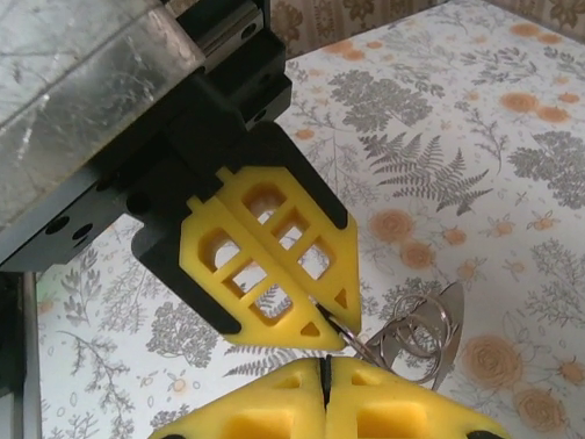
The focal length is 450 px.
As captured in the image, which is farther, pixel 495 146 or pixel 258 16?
pixel 495 146

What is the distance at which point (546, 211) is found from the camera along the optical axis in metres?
0.394

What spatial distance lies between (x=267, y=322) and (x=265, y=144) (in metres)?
0.051

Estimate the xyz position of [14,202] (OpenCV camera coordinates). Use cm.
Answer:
(-3.9, -0.2, 6.6)

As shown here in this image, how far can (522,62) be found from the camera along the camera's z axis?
0.559m

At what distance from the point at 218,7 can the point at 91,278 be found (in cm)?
37.5

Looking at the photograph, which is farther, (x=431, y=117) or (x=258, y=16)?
(x=431, y=117)

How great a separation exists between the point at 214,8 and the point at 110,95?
0.073m

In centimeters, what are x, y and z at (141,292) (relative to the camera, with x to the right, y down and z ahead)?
(-13.6, 6.5, 41.7)

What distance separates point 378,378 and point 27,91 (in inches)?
2.73

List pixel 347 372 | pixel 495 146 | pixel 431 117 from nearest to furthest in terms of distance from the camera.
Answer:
pixel 347 372, pixel 495 146, pixel 431 117

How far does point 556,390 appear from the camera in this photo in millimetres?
293

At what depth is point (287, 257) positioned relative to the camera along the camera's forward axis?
0.129 meters

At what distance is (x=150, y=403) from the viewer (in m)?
0.343

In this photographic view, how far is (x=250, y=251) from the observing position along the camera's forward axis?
12.6 centimetres

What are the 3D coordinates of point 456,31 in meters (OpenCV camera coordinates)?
(0.241, -0.275, 0.642)

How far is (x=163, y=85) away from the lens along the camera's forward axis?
2.65 inches

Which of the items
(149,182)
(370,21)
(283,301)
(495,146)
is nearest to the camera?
(149,182)

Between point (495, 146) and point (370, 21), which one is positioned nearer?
point (495, 146)

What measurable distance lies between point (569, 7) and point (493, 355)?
551 millimetres

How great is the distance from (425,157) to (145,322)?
0.315 m

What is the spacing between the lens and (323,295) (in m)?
0.134

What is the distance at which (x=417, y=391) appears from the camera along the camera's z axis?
74 millimetres
